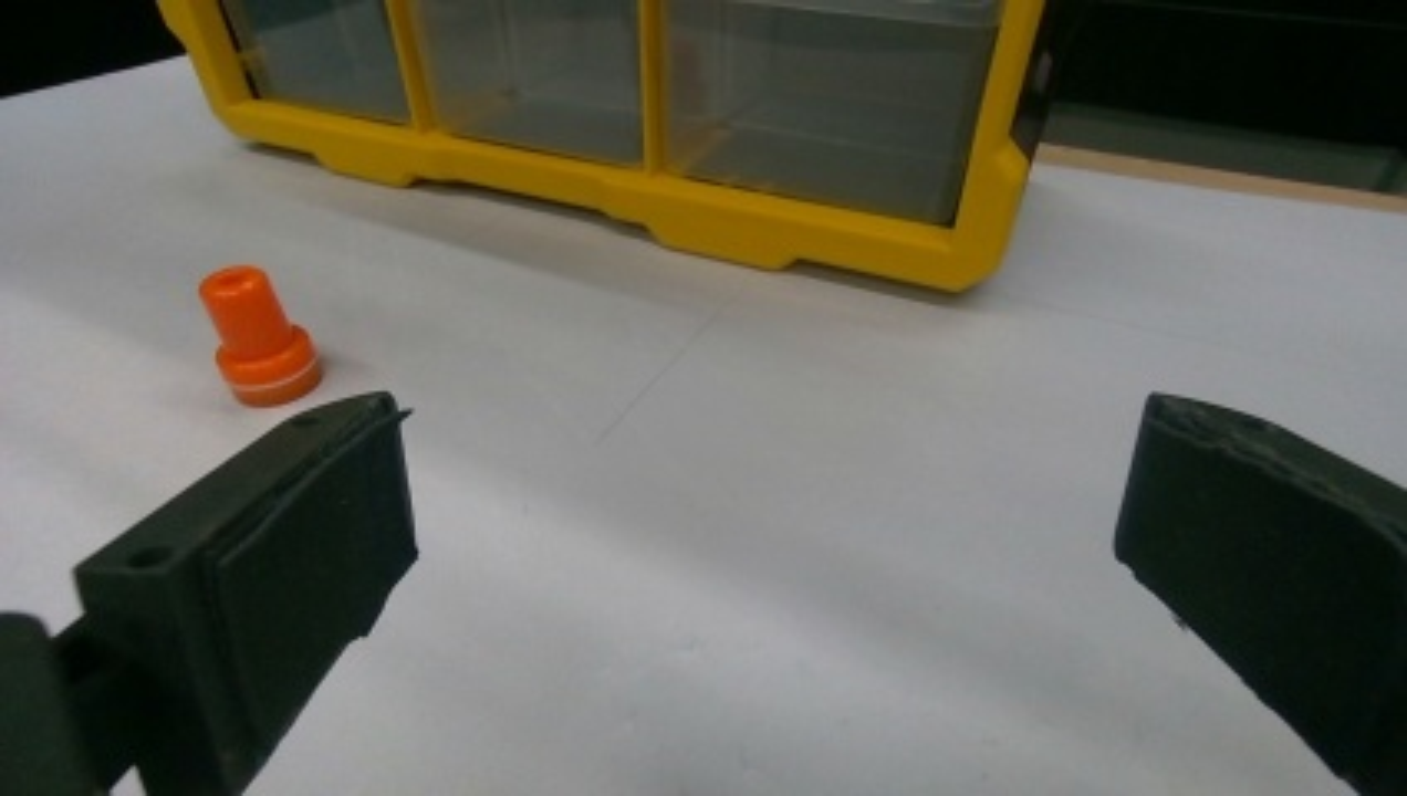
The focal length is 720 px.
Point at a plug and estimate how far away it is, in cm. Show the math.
Position in the image: (257, 343)
Endpoints: (223, 270), (287, 398)
Size in the image = sqrt((287 - 223)^2 + (398 - 270)^2) = 143 px
Actual size ≈ 3.9 cm
Depth = focal length * actual size / size in the image = 720 * 3.9 / 143 = 19.6 cm
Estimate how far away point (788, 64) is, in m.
0.243
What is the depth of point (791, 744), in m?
0.139
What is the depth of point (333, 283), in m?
0.275
